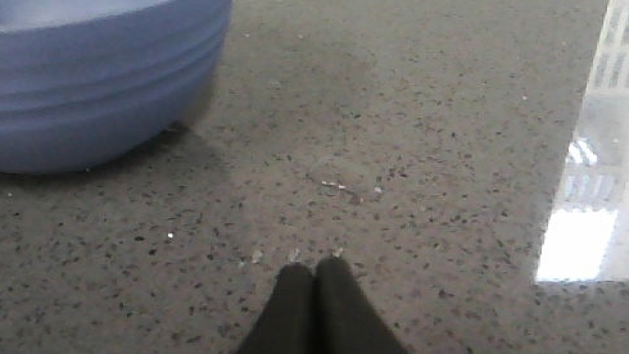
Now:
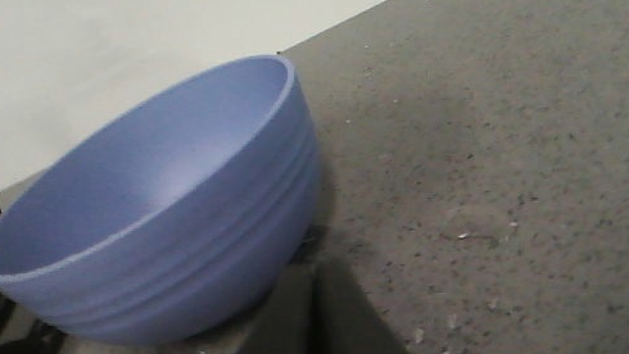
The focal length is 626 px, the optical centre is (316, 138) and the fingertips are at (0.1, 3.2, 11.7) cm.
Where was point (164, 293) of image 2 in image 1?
[5, 113]
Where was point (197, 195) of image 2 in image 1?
[94, 27]
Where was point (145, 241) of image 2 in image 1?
[14, 50]
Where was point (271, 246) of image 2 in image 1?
[140, 117]
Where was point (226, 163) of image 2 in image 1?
[139, 7]
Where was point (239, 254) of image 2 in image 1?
[105, 109]
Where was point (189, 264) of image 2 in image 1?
[50, 96]
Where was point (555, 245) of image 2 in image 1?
[410, 222]
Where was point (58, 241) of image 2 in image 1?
out of view
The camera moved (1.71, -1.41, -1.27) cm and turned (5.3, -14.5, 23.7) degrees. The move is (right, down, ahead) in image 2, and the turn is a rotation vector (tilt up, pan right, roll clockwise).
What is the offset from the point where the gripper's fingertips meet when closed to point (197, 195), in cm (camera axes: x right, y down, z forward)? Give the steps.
Match in image 1: (94, 27)
Lens distortion: small
With the camera's turn undone = (94, 27) rotated by (-5.3, 14.5, -23.7) degrees = (245, 150)
Shift in x = 245 − 197 = 48 px
Pixels from centre = 245 − 316 = -71 px
Depth = (focal length × move right − pixels from centre × move ahead) ÷ shift = (626 × 1.71 − (-71) × (-1.27)) ÷ 48 = (1070.46 − 90.17) ÷ 48 = 980.29 ÷ 48 = 20.4 cm
Right of the camera = (x − centre x) × depth ÷ focal length = (197 − 316) × 20.4 ÷ 626 = -3.9 cm
Down from the camera = (y − centre y) × depth ÷ focal length = (195 − 138) × 20.4 ÷ 626 = 1.9 cm
Offset = (right, down, depth) − fingertips = (-3.9, 1.9, 20.4) − (0.1, 3.2, 11.7) = (-4.0, -1.3, 8.7) cm
Between the fingers? no
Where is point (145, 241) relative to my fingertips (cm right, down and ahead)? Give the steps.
Match in image 1: (14, 50)
Lens distortion: small
With the camera's turn undone = (14, 50) rotated by (-5.3, 14.5, -23.7) degrees = (190, 199)
Shift in x = 190 − 145 = 45 px
Pixels from centre = 190 − 316 = -126 px
Depth = (focal length × move right − pixels from centre × move ahead) ÷ shift = (626 × 1.71 − (-126) × (-1.27)) ÷ 45 = (1070.46 − 160.02) ÷ 45 = 910.44 ÷ 45 = 20.2 cm
Right of the camera = (x − centre x) × depth ÷ focal length = (145 − 316) × 20.2 ÷ 626 = -5.5 cm
Down from the camera = (y − centre y) × depth ÷ focal length = (241 − 138) × 20.2 ÷ 626 = 3.3 cm
Offset = (right, down, depth) − fingertips = (-5.5, 3.3, 20.2) − (0.1, 3.2, 11.7) = (-5.6, 0.1, 8.5) cm
Between the fingers? no
